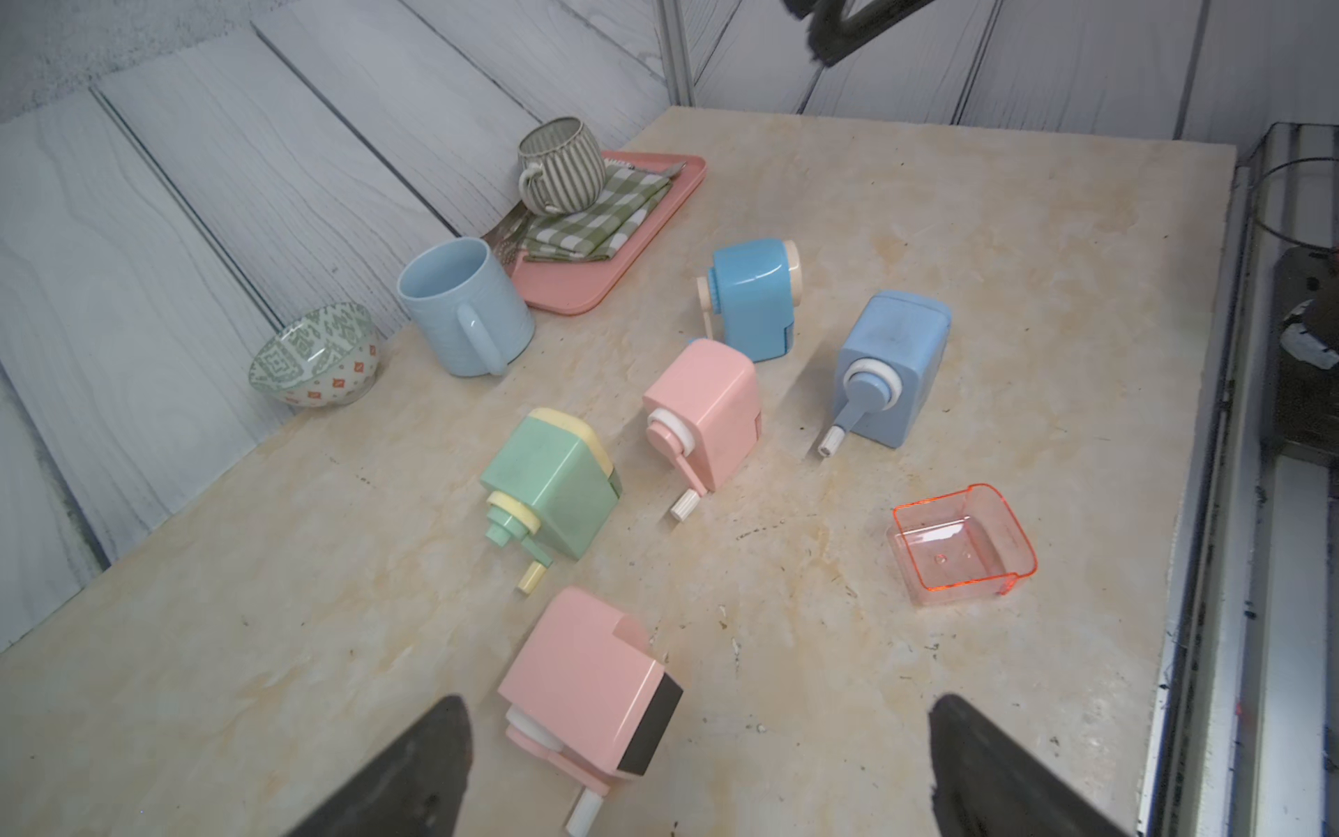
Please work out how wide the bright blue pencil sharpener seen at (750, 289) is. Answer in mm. The bright blue pencil sharpener seen at (750, 289): about 77mm.
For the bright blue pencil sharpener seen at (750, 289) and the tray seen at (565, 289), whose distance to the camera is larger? I'd go with the tray.
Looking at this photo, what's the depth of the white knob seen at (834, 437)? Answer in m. That's 0.319m.
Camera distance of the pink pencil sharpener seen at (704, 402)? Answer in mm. 281mm.
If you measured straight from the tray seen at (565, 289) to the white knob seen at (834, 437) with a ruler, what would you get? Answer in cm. Roughly 33.1cm.
